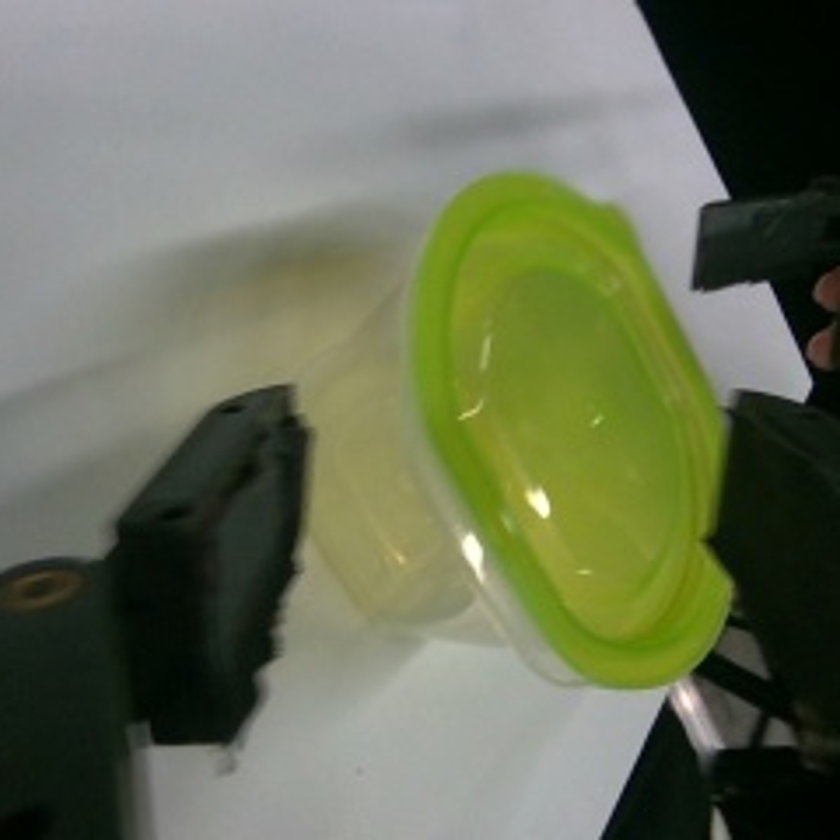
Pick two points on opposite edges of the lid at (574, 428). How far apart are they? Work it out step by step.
Real span ≈ 10.1 cm
Edge pixels: (481, 180), (669, 681)
Apparent span = √((669 - 481)² + (681 - 180)²) = 535 px
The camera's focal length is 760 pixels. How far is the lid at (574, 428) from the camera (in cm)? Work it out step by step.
Depth = focal length × real span / apparent span = 760 × 10.1 / 535 = 14.3 cm
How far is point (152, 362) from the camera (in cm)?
15.4
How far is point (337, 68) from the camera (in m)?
0.224
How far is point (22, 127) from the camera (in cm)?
14.9
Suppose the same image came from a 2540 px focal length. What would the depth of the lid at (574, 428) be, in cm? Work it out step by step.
Depth = focal length × real span / apparent span = 2540 × 10.1 / 535 = 48.0 cm
